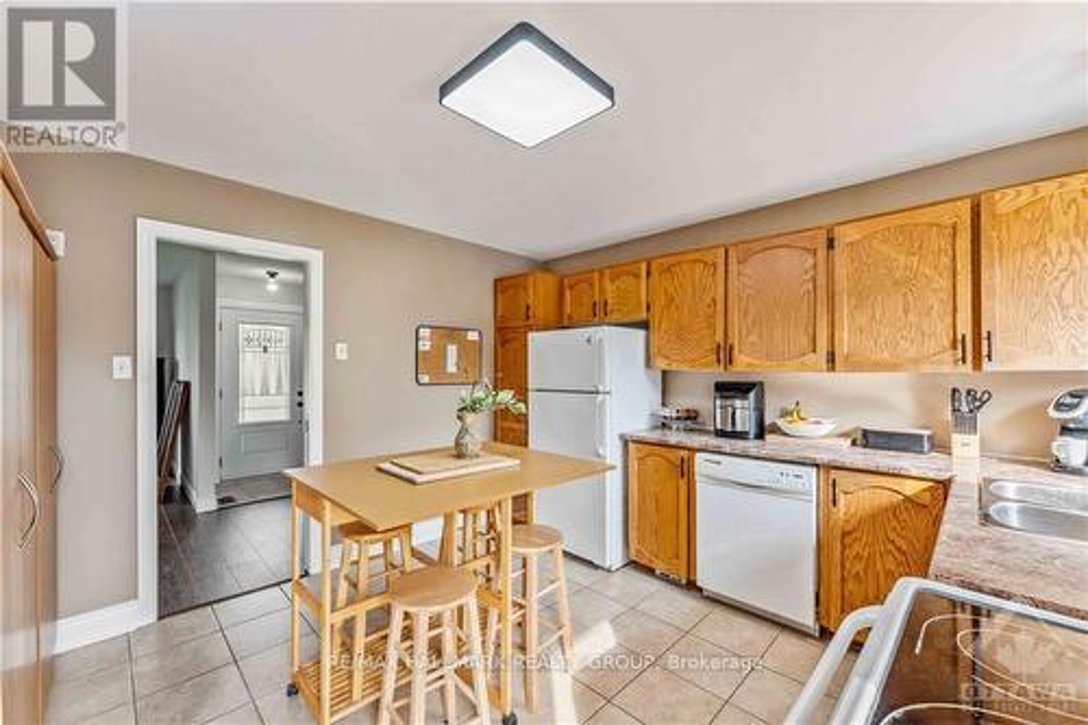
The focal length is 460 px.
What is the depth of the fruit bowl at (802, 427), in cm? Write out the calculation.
Endpoints: (777, 426), (836, 426)
Actual size ≈ 33.4 cm
Apparent size = 836 - 777 = 59 px
Depth = focal length × actual size / apparent size = 460 × 33.4 / 59 = 260.4 cm
